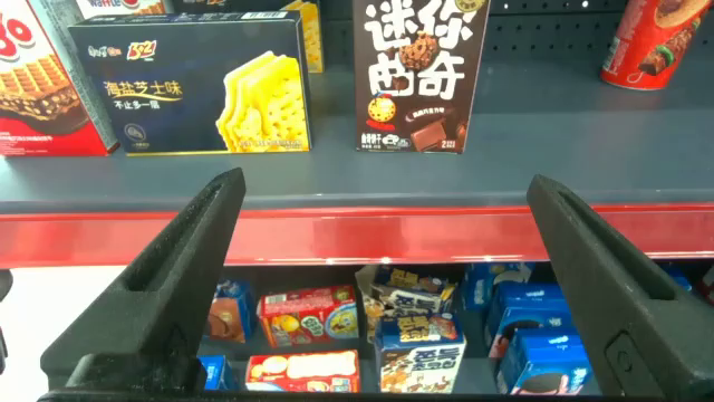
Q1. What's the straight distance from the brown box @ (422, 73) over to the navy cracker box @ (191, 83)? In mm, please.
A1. 168 millimetres

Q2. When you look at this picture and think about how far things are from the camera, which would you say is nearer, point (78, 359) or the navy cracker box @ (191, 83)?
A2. Point (78, 359)

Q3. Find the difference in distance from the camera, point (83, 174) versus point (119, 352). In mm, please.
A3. 210 millimetres

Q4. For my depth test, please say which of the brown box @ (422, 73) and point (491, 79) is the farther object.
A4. Point (491, 79)

